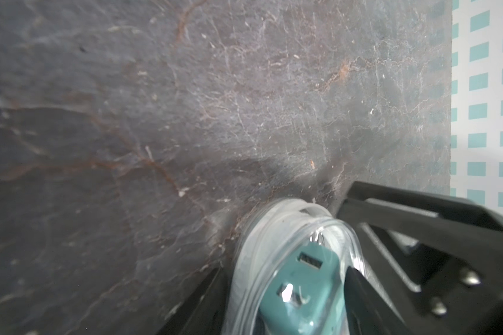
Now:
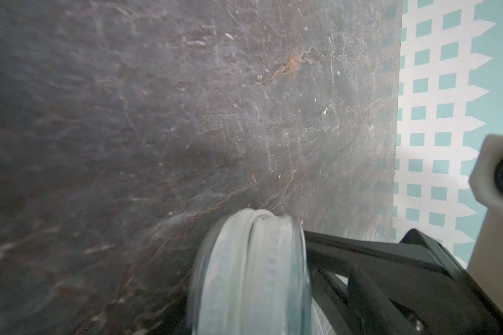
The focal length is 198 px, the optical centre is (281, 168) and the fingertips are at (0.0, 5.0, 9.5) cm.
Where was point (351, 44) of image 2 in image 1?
[395, 49]
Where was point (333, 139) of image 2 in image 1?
[379, 137]
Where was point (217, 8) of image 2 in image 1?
[289, 38]
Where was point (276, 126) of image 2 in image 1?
[329, 124]
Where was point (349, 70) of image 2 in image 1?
[393, 73]
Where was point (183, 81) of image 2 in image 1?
[268, 91]
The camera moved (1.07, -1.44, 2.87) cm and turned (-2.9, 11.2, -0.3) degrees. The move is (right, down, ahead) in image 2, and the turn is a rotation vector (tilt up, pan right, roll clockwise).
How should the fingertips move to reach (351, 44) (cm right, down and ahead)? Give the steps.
Match in image 1: (395, 49)
Lens distortion: small
Corrected for the turn = (395, 49) rotated by (2.9, -11.2, 0.3) degrees = (351, 47)
Parallax in y = 47 - 44 = 3 px, too small to triangulate
Estimated depth: about 21.9 cm
Right of the camera: about 7.7 cm
Down from the camera: about -12.9 cm
Offset = (right, down, depth) - fingertips = (7.7, -12.9, 21.9) - (0.0, 5.0, 9.5) = (7.7, -17.9, 12.4) cm
Is that point where the fingertips would close? no
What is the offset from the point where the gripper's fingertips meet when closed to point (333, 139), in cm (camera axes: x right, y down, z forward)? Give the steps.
Match in image 1: (379, 137)
Lens distortion: small
Corrected for the turn = (379, 137) rotated by (2.9, -11.2, 0.3) degrees = (335, 130)
Parallax in y = 130 - 139 = -9 px, too small to triangulate
Estimated depth: about 19.8 cm
Right of the camera: about 5.2 cm
Down from the camera: about -2.7 cm
Offset = (right, down, depth) - fingertips = (5.2, -2.7, 19.8) - (0.0, 5.0, 9.5) = (5.2, -7.7, 10.3) cm
Is that point where the fingertips would close? no
